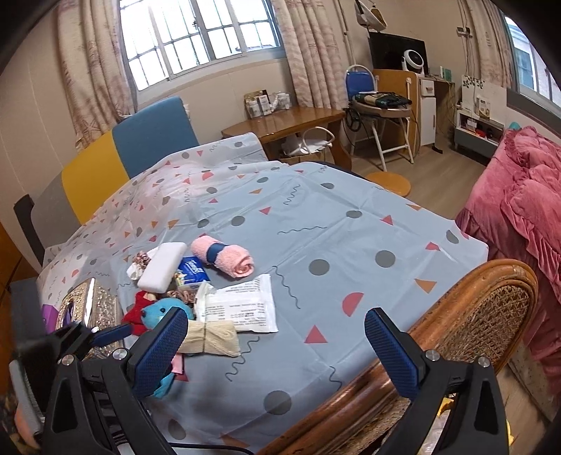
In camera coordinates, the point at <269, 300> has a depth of twenty-eight centimetres.
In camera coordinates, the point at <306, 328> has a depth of twenty-five centimetres.
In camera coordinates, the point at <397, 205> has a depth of thirty-seven centimetres.
